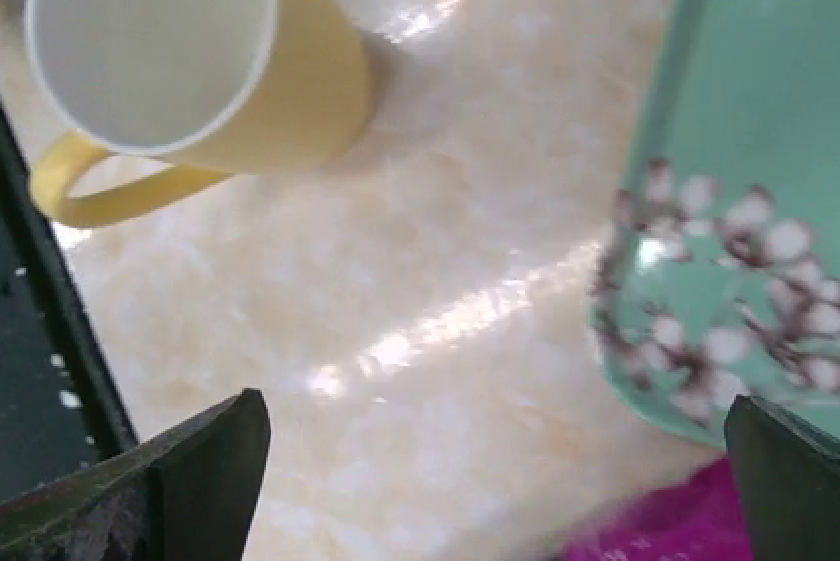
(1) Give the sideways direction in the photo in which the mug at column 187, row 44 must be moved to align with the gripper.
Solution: right
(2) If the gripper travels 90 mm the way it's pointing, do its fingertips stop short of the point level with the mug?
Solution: yes
